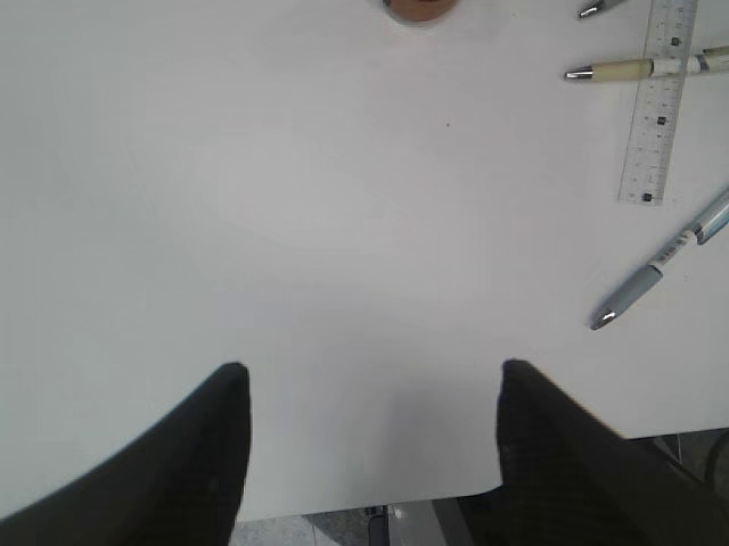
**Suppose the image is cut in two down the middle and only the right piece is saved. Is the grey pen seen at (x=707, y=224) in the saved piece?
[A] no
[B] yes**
B

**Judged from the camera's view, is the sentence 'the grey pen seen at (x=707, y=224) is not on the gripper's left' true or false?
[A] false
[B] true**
B

